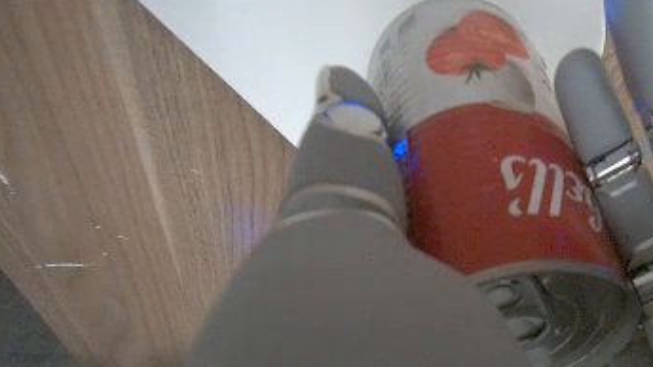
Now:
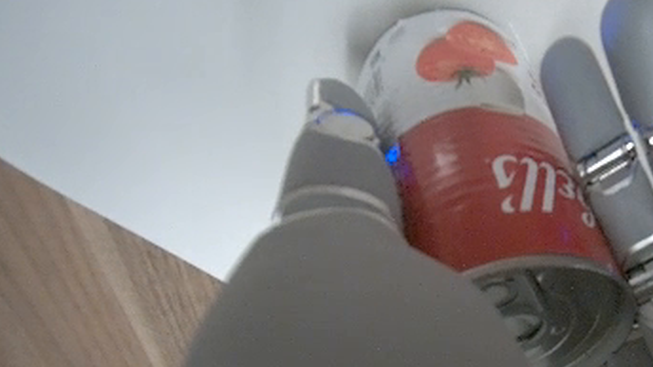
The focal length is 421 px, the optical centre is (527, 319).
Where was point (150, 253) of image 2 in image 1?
[155, 51]
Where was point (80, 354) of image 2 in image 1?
[81, 151]
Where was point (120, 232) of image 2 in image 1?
[130, 25]
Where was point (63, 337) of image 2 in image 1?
[67, 130]
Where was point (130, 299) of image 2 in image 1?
[132, 97]
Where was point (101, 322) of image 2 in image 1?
[104, 118]
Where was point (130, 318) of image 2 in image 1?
[130, 117]
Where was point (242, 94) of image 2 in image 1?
out of view
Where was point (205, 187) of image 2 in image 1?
out of view
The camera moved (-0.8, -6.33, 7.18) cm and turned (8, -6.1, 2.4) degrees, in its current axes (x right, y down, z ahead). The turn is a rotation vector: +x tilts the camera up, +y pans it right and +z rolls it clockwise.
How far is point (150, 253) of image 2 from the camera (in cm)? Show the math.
Match in image 1: (155, 51)
Lens distortion: small, but non-square pixels can throw off triangulation
Estimated depth ≈ 19.2 cm
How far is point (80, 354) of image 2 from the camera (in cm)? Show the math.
Match in image 1: (81, 151)
Lens distortion: small, but non-square pixels can throw off triangulation
Estimated depth ≈ 22.9 cm
